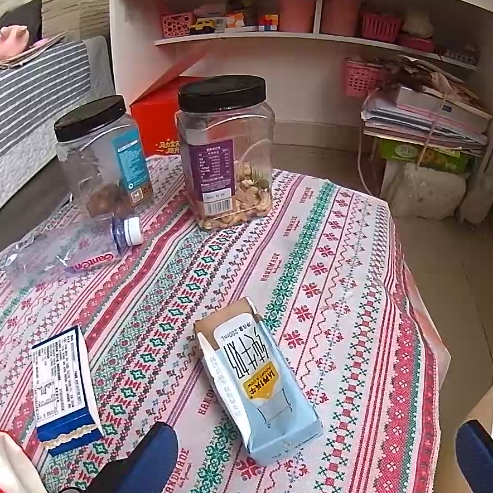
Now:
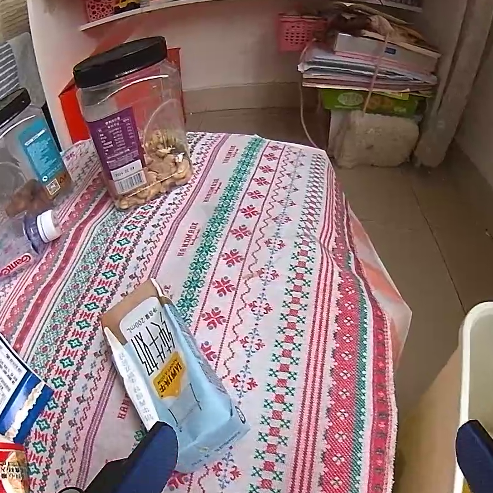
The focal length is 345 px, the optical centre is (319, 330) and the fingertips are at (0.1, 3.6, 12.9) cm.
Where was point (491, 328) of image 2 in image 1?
out of view
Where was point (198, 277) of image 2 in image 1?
[281, 302]
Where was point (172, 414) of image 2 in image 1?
[260, 413]
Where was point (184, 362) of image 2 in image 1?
[278, 371]
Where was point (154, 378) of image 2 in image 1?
[244, 382]
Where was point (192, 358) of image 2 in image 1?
[285, 369]
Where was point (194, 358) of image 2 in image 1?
[286, 368]
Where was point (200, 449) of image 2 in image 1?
[285, 444]
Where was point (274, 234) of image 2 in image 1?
[348, 274]
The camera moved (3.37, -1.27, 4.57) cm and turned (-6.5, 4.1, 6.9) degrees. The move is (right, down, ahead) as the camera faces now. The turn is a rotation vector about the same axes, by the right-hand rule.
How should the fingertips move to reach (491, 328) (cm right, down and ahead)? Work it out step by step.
In image 1: out of view, so can't triangulate
Depth ≈ 28.6 cm
Right of the camera ≈ 15.6 cm
Down from the camera ≈ -0.2 cm
Offset = (right, down, depth) − fingertips = (15.6, -0.2, 28.6) − (0.1, 3.6, 12.9) = (15.5, -3.8, 15.7) cm
Is that point where the fingertips would close? no
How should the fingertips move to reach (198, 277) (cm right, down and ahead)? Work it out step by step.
In image 1: (281, 302)
Lens distortion: too large to triangulate
Depth ≈ 25.7 cm
Right of the camera ≈ -9.5 cm
Down from the camera ≈ -4.2 cm
Offset = (right, down, depth) − fingertips = (-9.5, -4.2, 25.7) − (0.1, 3.6, 12.9) = (-9.6, -7.8, 12.8) cm
Is that point where the fingertips would close? no
